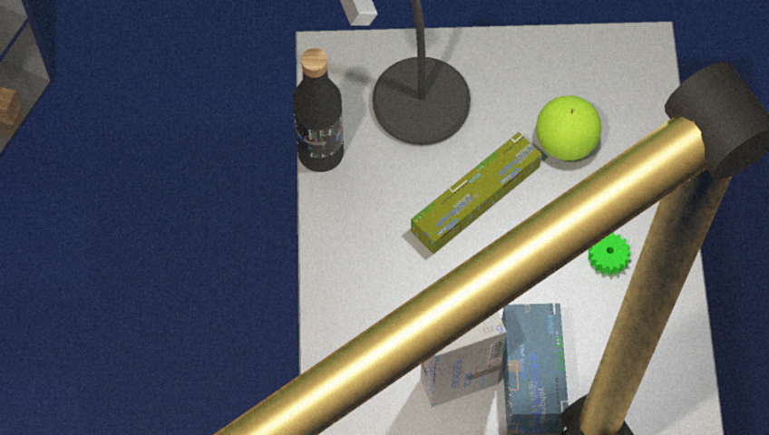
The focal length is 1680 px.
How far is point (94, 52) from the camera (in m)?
3.08
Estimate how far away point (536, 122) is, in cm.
219.0
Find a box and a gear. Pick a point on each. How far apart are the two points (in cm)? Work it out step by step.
Box: pixel (475, 192), depth ≈ 210.3 cm
Gear: pixel (609, 255), depth ≈ 208.6 cm
Offset in the image plane ≈ 18.3 cm
Depth offset = 210.3 − 208.6 = 1.7 cm
Total distance = √(offset in the image plane² + depth offset²) = √(18.3² + 1.7²) = 18.4 cm
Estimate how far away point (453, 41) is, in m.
2.24
